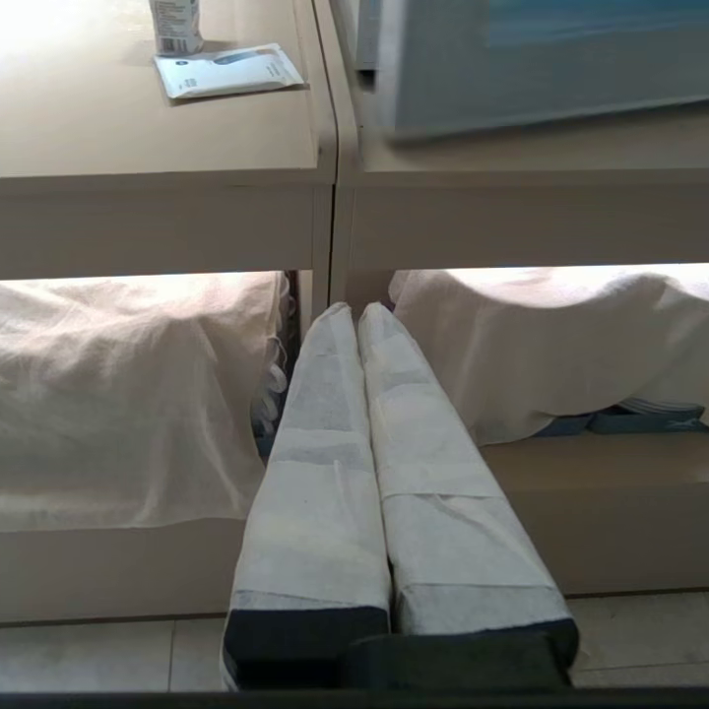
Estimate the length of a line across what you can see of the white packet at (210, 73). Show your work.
True size ≈ 11.9 cm
Edge pixels: (162, 79), (292, 65)
Size in pixels = √((292 - 162)² + (79 - 65)²) = 131 px
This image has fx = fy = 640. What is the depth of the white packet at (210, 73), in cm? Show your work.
Depth = focal length × true size / size in pixels = 640 × 11.9 / 131 = 58.1 cm
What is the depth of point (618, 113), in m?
0.55
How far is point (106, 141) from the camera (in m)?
0.51
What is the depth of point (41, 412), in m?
0.80
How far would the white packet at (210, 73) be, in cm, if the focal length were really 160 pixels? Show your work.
Depth = focal length × true size / size in pixels = 160 × 11.9 / 131 = 14.5 cm
